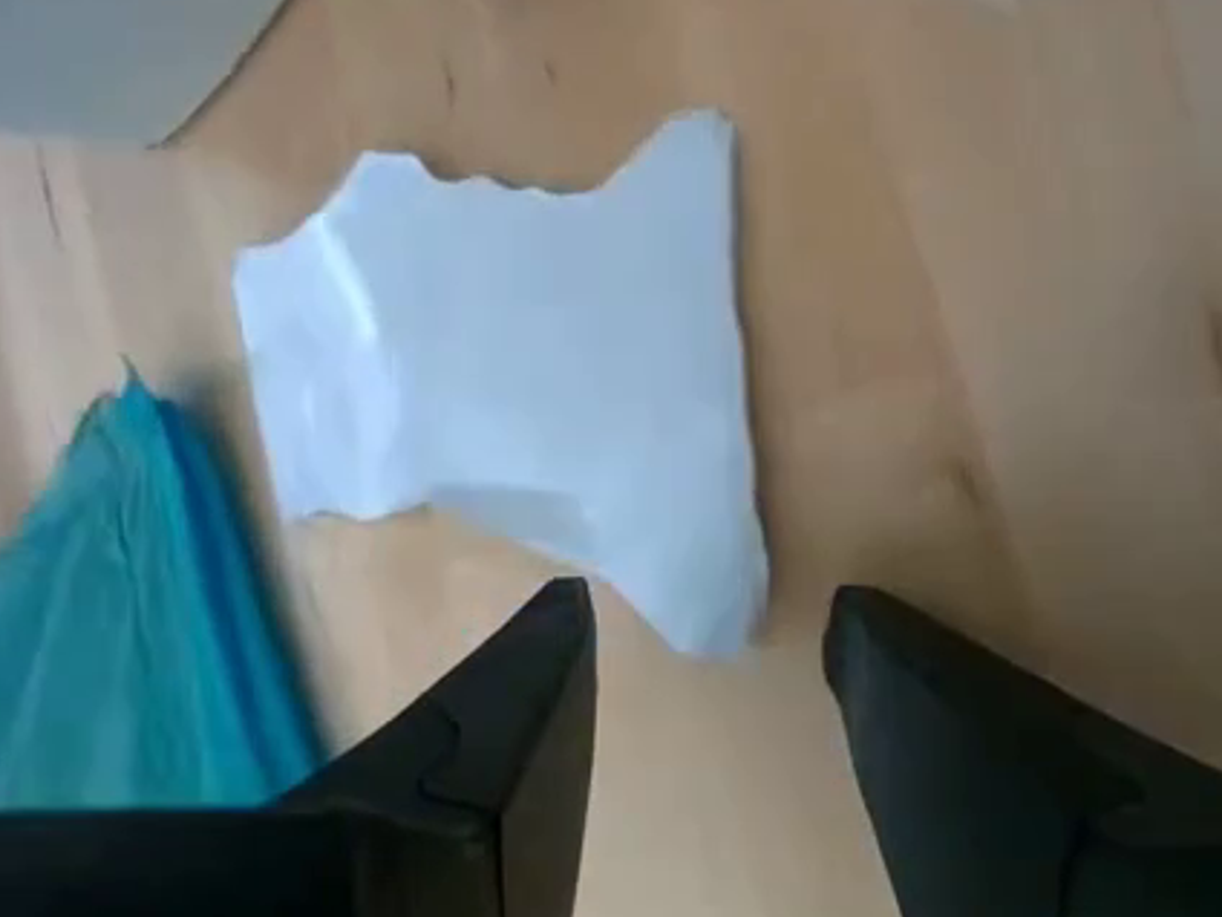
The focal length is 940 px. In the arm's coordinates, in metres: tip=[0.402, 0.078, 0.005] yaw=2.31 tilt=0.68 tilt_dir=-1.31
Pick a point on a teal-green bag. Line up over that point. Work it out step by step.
Teal-green bag: pixel (102, 630)
Spot straight below the gripper: (755, 623)
Offset right in the image ≈ -0.156 m
Offset up in the image ≈ -0.020 m
Image right, in the arm's axes = (cos(yaw), sin(yaw)) = (cos(2.31), sin(2.31)) = (-0.674, 0.739)
Image up, in the arm's axes = (-sin(yaw), cos(yaw)) = (-0.739, -0.674)
Move = offset right × image right + offset up × image up = -0.156 × (-0.674, 0.739) + (-0.020) × (-0.739, -0.674) = (0.120, -0.102) m
Target = tip + move = (0.402, 0.078) + (0.120, -0.102) = (0.522, -0.024) m
Distance to move = √(0.120² + (-0.102)²) = 0.157 m
Lined up before the move (within 0.02 m)? 0.157 ≥ 0.02, so no
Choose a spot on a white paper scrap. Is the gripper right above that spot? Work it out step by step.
White paper scrap: pixel (517, 370)
Spot straight below the gripper: (755, 623)
Offset right in the image ≈ -0.038 m
Offset up in the image ≈ 0.032 m
Image right, in the arm's axes = (cos(yaw), sin(yaw)) = (cos(2.31), sin(2.31)) = (-0.674, 0.739)
Image up, in the arm's axes = (-sin(yaw), cos(yaw)) = (-0.739, -0.674)
Move = offset right × image right + offset up × image up = -0.038 × (-0.674, 0.739) + 0.032 × (-0.739, -0.674) = (0.002, -0.050) m
Target = tip + move = (0.402, 0.078) + (0.002, -0.050) = (0.404, 0.028) m
Distance to move = √(0.002² + (-0.050)²) = 0.050 m
Lined up (within 0.02 m)? 0.050 ≥ 0.02, so no
